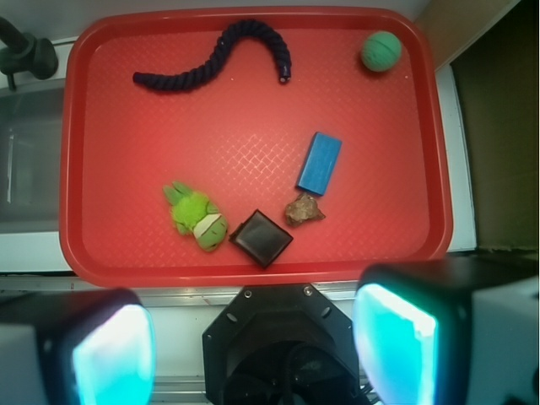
pixel (397, 98) depth value (centimetres):
30.3
pixel (224, 269) depth value (centimetres):
27.7
pixel (365, 24) depth value (centimetres):
30.3
pixel (330, 279) depth value (centimetres):
27.3
pixel (249, 271) depth value (centimetres):
27.5
pixel (222, 177) depth value (centimetres):
29.1
distance from camera to pixel (274, 14) (centimetres):
29.5
